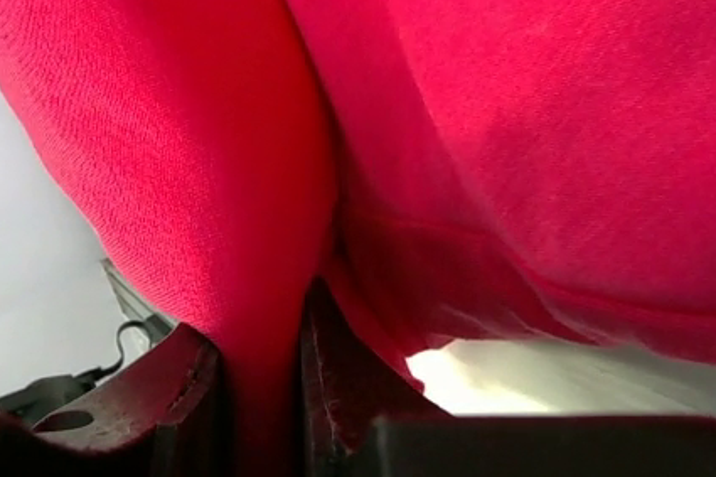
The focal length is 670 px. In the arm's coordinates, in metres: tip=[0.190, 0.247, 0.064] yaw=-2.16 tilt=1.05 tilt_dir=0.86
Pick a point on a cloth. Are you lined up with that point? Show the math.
Cloth: at (477, 58)
Spot straight below the gripper: (341, 259)
Gap right in the picture ≈ 0.019 m
Gap up in the picture ≈ 0.061 m
Picture right, in the arm's axes = (cos(yaw), sin(yaw)) = (cos(-2.16), sin(-2.16)) = (-0.556, -0.831)
Picture up, in the arm's axes = (-sin(yaw), cos(yaw)) = (0.831, -0.556)
Move = gap right × picture right + gap up × picture up = 0.019 × (-0.556, -0.831) + 0.061 × (0.831, -0.556) = (0.040, -0.050) m
Target = tip + move = (0.190, 0.247) + (0.040, -0.050) = (0.230, 0.197) m
Distance to move = √(0.040² + (-0.050)²) = 0.064 m
Lined up (within 0.02 m)? 0.064 ≥ 0.02, so no
